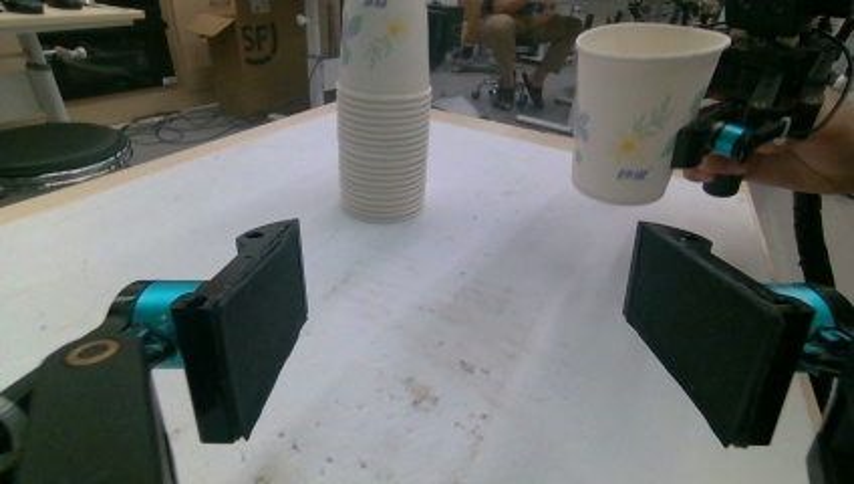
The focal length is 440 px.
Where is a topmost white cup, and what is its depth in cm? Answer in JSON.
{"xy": [383, 35], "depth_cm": 28.7}
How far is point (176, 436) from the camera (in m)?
0.19
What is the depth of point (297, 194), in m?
0.39
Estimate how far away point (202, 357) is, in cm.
6.8
